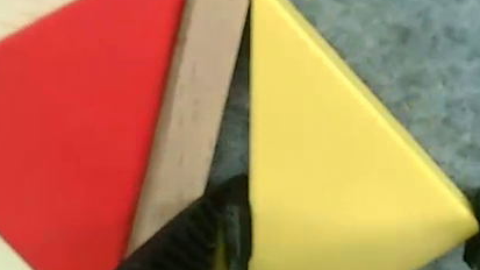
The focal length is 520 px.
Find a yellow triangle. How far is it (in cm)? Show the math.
Pixel: (353, 207)
Edge pixels: (249, 172), (443, 174)
Span in the image = √((443 − 249)² + (174 − 172)²) = 194 px
Physical span ≈ 3.8 cm
Depth = focal length × physical span ÷ span in the image = 520 × 3.8 ÷ 194 = 10.2 cm
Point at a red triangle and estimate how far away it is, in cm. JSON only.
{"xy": [43, 120], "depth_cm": 10.0}
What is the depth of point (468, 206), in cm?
10.8
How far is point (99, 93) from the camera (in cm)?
9.8
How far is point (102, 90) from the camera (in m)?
0.097
